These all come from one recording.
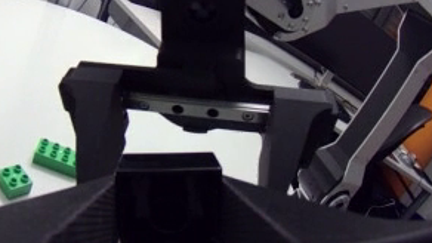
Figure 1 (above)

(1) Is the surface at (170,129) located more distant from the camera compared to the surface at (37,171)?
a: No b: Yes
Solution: b
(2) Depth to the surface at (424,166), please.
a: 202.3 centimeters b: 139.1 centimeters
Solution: a
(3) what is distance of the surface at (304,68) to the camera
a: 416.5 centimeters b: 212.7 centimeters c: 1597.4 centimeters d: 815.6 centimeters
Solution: b
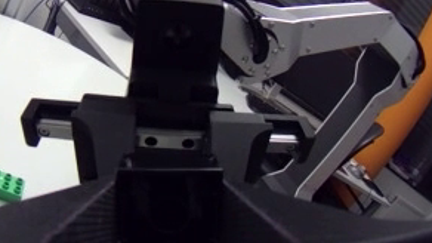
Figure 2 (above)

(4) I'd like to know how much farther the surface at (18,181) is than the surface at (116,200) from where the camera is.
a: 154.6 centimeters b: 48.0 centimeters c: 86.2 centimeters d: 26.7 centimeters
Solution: d
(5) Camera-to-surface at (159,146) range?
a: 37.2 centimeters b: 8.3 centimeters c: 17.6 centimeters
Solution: c
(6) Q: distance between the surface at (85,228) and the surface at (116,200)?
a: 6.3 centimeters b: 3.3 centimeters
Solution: b
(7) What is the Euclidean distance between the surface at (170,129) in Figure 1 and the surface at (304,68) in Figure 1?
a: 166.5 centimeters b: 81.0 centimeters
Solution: a
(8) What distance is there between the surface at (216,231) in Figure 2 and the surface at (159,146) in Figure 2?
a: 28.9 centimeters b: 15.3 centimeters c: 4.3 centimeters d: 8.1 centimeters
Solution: d
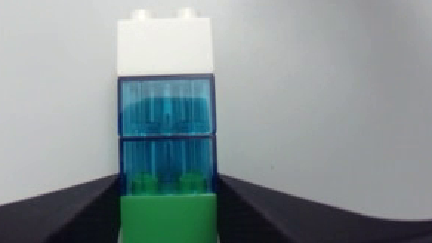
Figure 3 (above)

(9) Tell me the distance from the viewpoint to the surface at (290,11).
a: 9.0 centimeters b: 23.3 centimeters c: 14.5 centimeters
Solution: c
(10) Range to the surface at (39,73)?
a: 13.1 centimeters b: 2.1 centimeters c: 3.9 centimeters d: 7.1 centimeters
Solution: a
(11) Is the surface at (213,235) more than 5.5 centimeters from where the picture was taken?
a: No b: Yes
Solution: b
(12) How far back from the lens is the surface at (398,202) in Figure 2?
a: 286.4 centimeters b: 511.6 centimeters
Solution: a
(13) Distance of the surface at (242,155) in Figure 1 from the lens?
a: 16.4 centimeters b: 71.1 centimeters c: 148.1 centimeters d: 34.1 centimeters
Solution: b
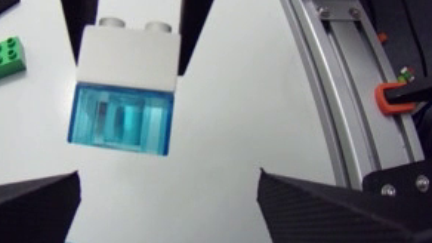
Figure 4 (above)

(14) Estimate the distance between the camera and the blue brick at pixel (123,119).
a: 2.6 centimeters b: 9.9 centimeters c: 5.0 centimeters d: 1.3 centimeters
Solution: b
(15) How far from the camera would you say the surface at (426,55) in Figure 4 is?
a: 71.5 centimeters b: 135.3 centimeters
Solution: b
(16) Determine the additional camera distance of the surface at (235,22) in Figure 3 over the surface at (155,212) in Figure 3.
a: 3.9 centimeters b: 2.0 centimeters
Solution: a
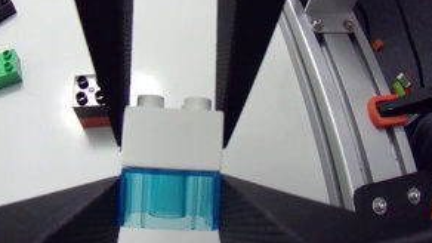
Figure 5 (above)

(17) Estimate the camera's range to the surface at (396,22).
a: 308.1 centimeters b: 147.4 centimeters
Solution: b
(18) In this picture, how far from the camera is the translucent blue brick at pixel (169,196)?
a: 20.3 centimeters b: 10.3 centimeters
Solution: b
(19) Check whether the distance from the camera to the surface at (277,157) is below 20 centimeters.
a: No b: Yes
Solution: a
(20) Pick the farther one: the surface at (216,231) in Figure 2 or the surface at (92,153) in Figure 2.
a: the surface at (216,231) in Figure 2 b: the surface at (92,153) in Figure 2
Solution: b
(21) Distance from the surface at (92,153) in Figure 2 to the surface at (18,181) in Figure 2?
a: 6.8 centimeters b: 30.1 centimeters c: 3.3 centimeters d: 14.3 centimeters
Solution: b
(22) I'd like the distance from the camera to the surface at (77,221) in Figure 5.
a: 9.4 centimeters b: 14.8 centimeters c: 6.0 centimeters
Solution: c
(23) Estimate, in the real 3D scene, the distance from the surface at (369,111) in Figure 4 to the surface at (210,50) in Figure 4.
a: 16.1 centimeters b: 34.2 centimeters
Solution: a
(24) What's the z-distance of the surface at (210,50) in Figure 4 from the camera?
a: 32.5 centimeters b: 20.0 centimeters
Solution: a
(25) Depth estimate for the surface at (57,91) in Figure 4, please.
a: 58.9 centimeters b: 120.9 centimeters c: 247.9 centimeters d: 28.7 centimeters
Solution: d
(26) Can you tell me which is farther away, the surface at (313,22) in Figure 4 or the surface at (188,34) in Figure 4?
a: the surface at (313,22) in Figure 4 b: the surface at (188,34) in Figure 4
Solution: a
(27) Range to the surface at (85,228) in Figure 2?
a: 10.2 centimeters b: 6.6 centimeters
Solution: b
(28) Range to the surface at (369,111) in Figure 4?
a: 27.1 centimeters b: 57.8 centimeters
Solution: a
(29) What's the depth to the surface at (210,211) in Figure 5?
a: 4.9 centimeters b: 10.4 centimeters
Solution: b
